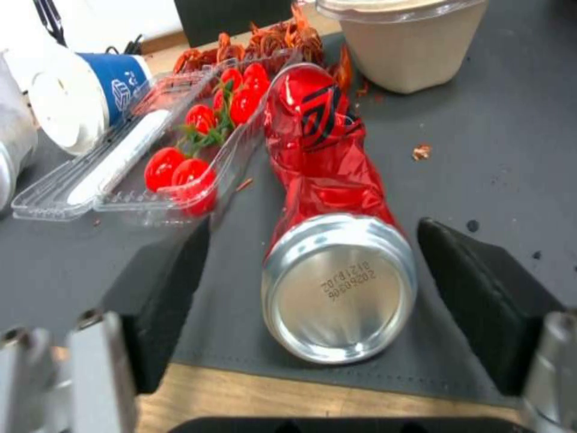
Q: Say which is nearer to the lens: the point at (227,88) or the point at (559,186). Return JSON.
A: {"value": "point at (559,186)"}
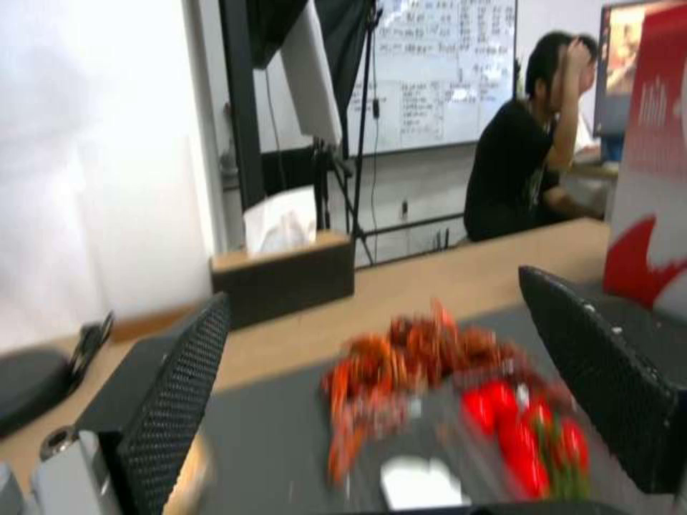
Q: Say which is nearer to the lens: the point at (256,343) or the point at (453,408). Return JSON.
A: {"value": "point at (453,408)"}
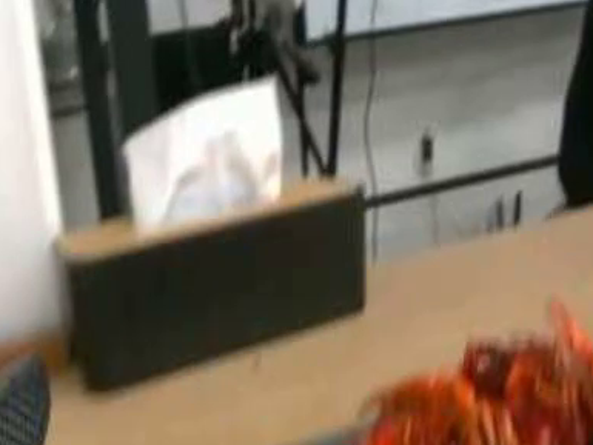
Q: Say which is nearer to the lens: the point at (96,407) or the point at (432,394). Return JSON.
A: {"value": "point at (432,394)"}
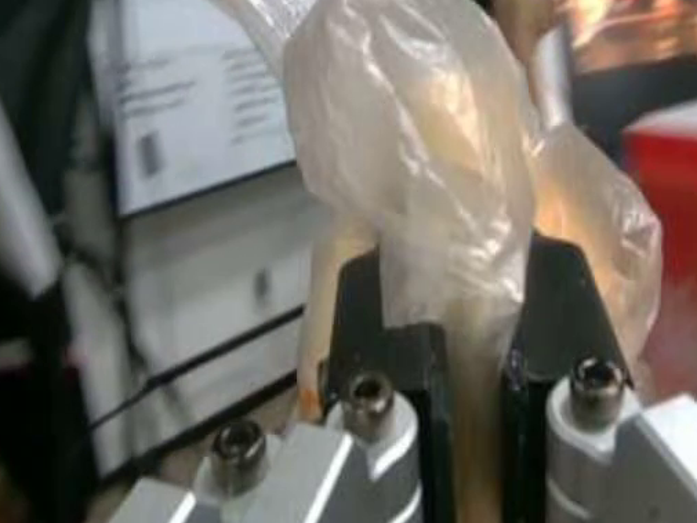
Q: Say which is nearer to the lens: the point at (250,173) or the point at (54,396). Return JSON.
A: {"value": "point at (54,396)"}
